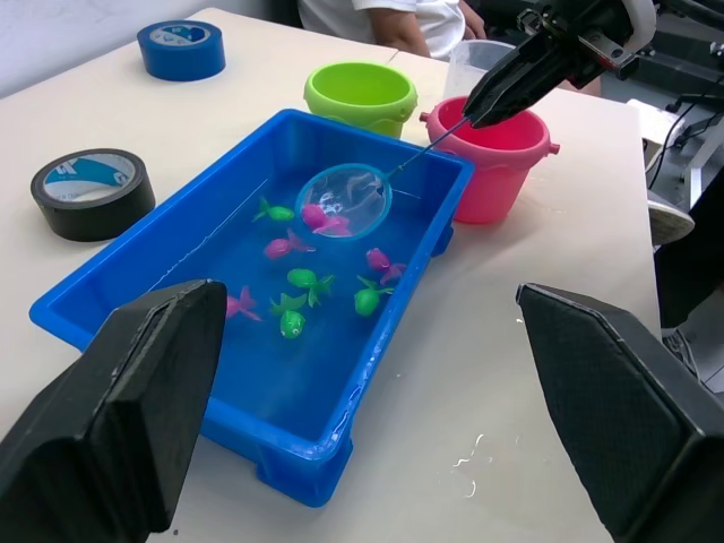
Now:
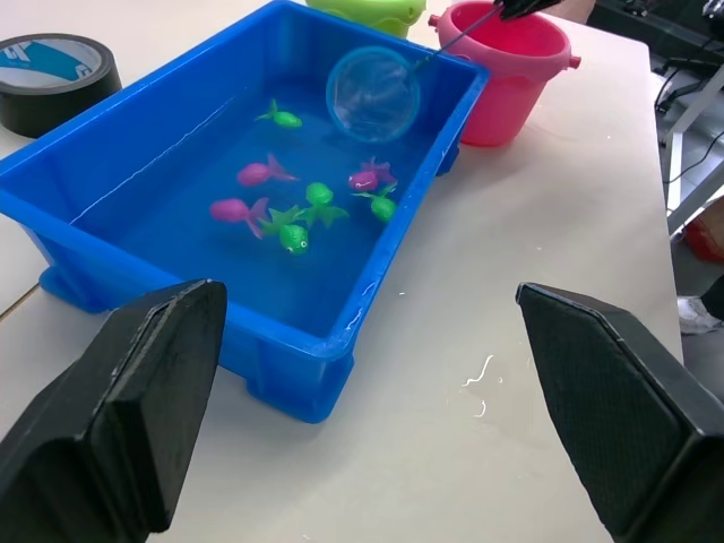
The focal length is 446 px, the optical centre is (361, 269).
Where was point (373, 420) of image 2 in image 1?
[370, 501]
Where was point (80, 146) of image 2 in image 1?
[117, 265]
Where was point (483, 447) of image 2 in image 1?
[472, 526]
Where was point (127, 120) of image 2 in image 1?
[155, 237]
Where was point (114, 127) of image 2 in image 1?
[144, 244]
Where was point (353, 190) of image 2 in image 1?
[352, 275]
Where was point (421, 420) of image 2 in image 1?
[414, 500]
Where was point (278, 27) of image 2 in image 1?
[286, 131]
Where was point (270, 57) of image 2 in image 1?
[280, 156]
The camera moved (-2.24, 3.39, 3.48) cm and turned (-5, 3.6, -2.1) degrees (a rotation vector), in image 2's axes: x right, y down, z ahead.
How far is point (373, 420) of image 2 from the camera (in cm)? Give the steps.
In image 1: (370, 501)
Lens distortion: small
With the camera's turn undone = (370, 501) rotated by (5, -3.6, 2.1) degrees = (335, 453)
Parallax in x = 335 − 373 = -38 px
Pixels from centre = 335 − 361 = -26 px
Depth = (focal length × move right − pixels from centre × move ahead) ÷ parallax = (446 × (-2.24) − (-26) × 3.48) ÷ (-38) = (-999.04 − (-90.48)) ÷ (-38) = -908.56 ÷ (-38) = 23.9 cm
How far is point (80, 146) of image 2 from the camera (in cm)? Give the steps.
In image 1: (117, 265)
Lens distortion: small
With the camera's turn undone = (117, 265) rotated by (5, -3.6, 2.1) degrees = (79, 215)
Parallax in y = 215 − 146 = 69 px
Pixels from centre = 215 − 269 = -54 px
Depth = (focal length × move down − pixels from centre × move ahead) ÷ parallax = (446 × 3.39 − (-54) × 3.48) ÷ 69 = (1511.94 − (-187.92)) ÷ 69 = 1699.86 ÷ 69 = 24.6 cm
